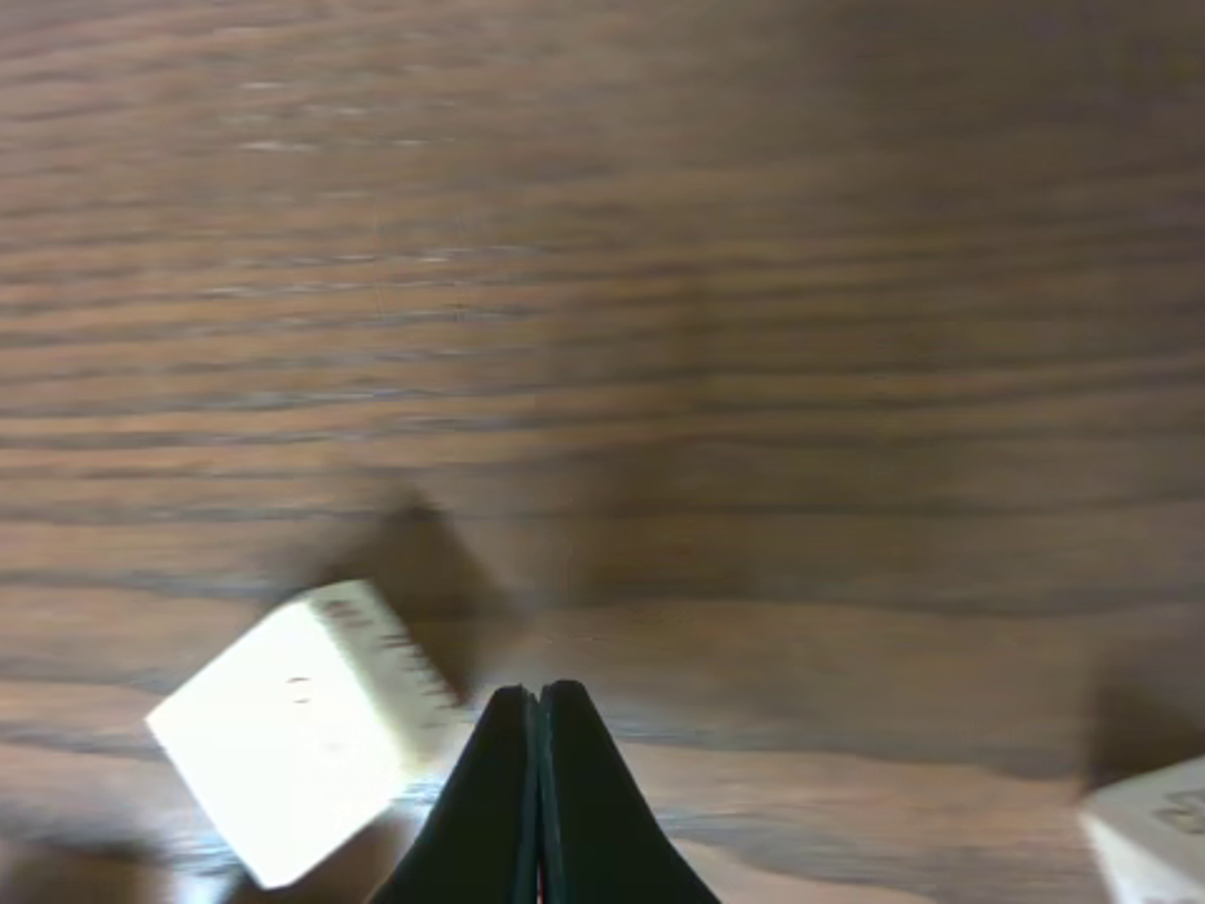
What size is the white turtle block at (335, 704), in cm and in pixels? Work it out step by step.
Physical size ≈ 4.0 cm
Opposite edges: (203, 811), (413, 643)
Size in pixels = √((413 − 203)² + (811 − 643)²) = 269 px
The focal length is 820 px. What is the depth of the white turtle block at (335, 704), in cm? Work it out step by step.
Distance from the camera = focal length × physical size ÷ size in pixels = 820 × 4.0 ÷ 269 = 12.2 cm
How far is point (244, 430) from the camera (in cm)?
15.0
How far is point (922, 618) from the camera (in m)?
0.136
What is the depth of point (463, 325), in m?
0.148
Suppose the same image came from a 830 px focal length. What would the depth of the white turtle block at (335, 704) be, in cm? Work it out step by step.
Distance from the camera = focal length × physical size ÷ size in pixels = 830 × 4.0 ÷ 269 = 12.3 cm
